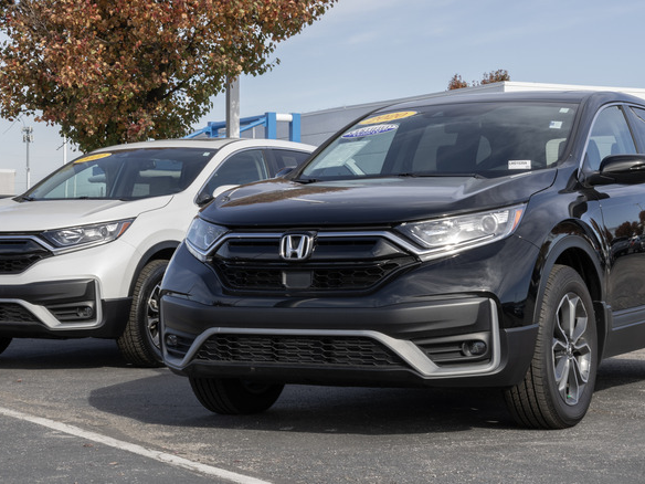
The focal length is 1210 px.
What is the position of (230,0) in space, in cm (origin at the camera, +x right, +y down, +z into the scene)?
(-153, -400, 2004)

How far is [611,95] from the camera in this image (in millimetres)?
7405

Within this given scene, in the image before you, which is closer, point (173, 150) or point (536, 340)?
point (536, 340)

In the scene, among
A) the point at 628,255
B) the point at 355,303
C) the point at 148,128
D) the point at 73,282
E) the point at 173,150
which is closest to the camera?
the point at 355,303

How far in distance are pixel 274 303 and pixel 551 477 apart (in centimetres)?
151

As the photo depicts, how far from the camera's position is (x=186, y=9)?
19.8 metres

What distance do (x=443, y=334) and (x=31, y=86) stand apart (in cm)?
1602

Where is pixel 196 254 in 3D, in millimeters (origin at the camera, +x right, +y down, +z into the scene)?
(-631, 63, 6033)

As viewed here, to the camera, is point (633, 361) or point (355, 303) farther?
point (633, 361)

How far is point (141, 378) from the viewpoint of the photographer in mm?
8339

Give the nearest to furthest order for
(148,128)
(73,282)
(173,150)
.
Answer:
(73,282) < (173,150) < (148,128)

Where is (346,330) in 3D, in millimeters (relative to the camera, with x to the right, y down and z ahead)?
(107, 400, 5445)

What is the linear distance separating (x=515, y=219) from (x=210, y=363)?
1.61 m

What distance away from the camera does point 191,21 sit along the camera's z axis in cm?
1987

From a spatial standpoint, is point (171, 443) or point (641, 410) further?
point (641, 410)

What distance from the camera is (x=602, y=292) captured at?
248 inches

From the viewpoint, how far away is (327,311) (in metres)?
5.46

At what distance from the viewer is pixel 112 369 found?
8.96 meters

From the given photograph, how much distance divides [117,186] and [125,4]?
417 inches

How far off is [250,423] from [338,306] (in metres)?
1.23

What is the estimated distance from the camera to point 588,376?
6.16 m

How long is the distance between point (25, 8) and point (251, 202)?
49.9ft

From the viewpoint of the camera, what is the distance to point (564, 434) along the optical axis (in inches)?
231
